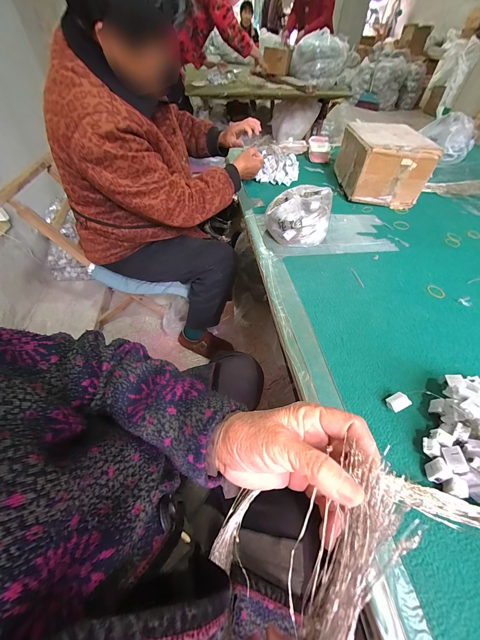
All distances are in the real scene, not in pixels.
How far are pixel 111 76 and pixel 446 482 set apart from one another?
38.39 inches

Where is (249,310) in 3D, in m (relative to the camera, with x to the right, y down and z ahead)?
(0.045, -0.049, 1.243)

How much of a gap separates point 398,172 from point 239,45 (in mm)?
1680

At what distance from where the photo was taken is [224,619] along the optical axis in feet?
0.58

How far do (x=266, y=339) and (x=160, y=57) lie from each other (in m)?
0.92

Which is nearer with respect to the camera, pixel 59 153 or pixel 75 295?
pixel 59 153

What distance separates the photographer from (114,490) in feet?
0.62

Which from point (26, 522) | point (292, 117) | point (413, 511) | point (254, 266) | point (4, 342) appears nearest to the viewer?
point (26, 522)

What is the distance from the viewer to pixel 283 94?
1883 millimetres

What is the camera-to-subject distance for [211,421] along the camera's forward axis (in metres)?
0.21

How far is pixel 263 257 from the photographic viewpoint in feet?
1.97

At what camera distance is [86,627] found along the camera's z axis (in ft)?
0.41

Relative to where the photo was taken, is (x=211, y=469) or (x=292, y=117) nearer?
(x=211, y=469)

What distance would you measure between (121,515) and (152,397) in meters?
0.09

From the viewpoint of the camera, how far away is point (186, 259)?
79.7cm

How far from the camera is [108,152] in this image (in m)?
0.54

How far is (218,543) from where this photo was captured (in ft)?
0.89

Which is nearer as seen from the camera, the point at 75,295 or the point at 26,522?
the point at 26,522

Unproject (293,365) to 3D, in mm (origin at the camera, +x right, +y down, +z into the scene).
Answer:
(88, 76, 419)

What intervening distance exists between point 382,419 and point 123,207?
74.2cm

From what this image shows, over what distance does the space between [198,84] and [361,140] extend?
1962 millimetres

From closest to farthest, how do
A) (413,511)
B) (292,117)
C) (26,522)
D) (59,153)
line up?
(26,522) → (413,511) → (59,153) → (292,117)

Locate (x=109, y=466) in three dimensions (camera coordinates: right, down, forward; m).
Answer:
(-0.102, 0.114, 0.197)
